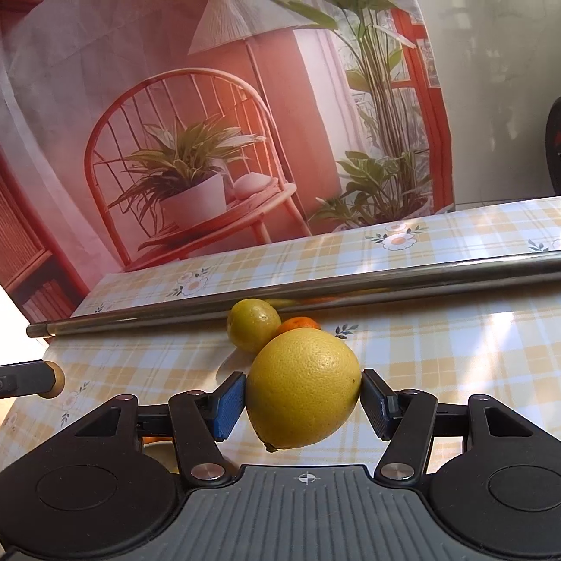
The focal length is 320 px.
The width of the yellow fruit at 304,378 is 4.7 centimetres.
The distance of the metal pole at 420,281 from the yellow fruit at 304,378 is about 17.3 centimetres.
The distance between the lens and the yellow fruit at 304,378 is 11.5 centimetres.
